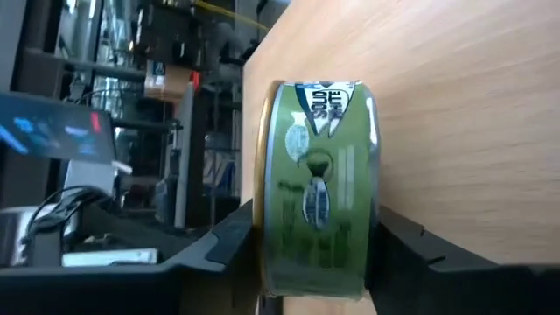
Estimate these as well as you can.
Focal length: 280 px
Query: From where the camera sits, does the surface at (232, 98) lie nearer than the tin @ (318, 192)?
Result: no
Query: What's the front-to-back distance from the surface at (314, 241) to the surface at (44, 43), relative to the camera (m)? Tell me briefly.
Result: 2.8 m behind.
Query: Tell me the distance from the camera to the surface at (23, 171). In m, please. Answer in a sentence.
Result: The surface at (23, 171) sits about 2.5 m away.
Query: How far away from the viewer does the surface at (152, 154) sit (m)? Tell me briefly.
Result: 3.3 m from the camera.
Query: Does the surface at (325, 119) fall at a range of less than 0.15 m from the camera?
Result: yes
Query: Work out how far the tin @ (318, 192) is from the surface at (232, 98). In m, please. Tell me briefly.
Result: Somewhere around 3.4 m.
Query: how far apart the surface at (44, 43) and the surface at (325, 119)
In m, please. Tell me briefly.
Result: 3.9 m or so.
